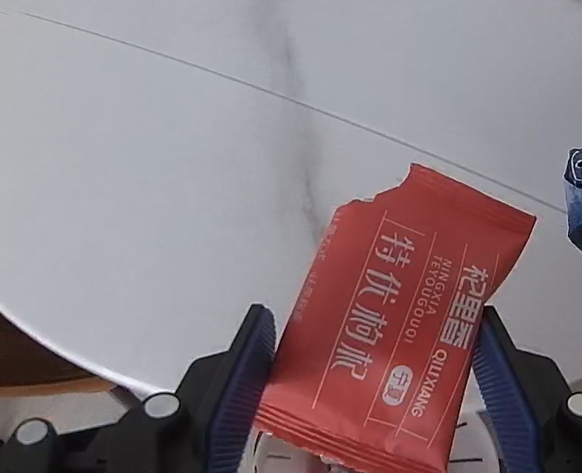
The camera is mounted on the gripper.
Work out how far the red snack packet at [394, 321] is from the camera's viewpoint. I need it in cm.
Answer:
~10.3 cm
Measure how far the surface at [245, 210] and the round white marble table at [155, 98] are from each other. I need it in cm.
Answer:
~13.4 cm
So how far is the surface at [159, 168] from the red snack packet at [394, 321], in cm?
Answer:
~25.0 cm
What's the camera's distance to the round white marble table at [155, 98], in cm?
Answer:
~34.5 cm
